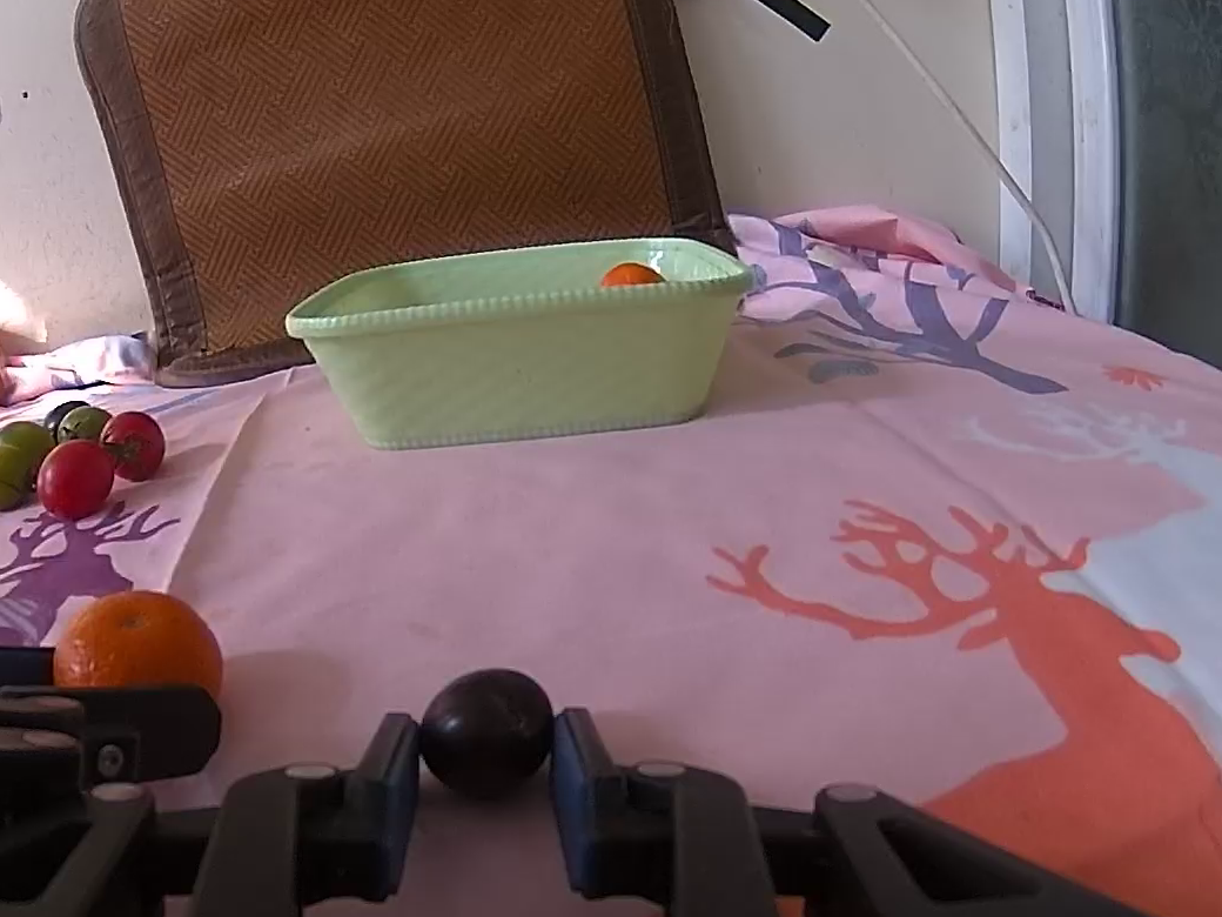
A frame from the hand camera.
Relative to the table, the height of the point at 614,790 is 4.1 centimetres.
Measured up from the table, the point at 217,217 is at 7.2 centimetres.
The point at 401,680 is 0.0 centimetres above the table.
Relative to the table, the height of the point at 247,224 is 6.3 centimetres.
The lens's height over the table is 11.8 centimetres.
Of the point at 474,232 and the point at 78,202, the point at 78,202 is higher.
